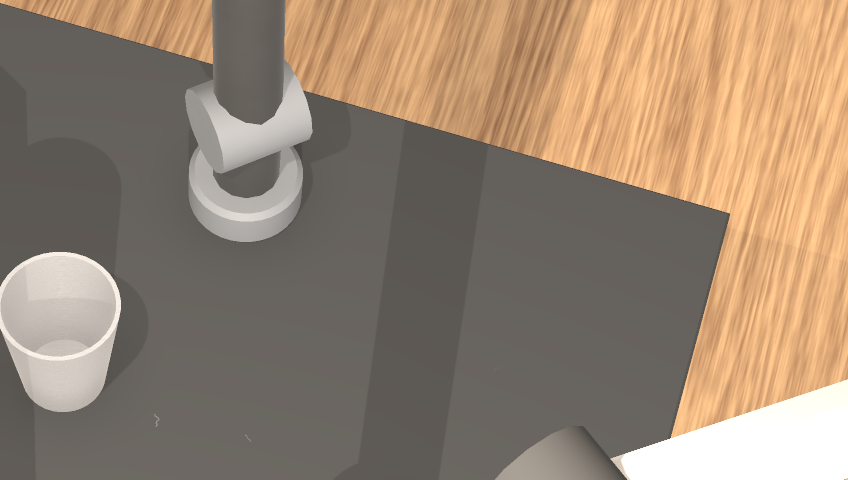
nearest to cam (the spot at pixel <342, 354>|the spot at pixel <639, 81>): the spot at pixel <342, 354>
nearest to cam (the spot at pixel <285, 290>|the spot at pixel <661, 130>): the spot at pixel <285, 290>
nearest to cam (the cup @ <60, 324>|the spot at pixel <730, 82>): the cup @ <60, 324>
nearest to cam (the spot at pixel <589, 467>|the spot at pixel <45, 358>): the spot at pixel <589, 467>
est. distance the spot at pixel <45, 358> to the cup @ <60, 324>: 0.1 m
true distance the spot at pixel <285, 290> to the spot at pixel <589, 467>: 0.7 m
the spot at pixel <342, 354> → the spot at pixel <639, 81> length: 1.2 m
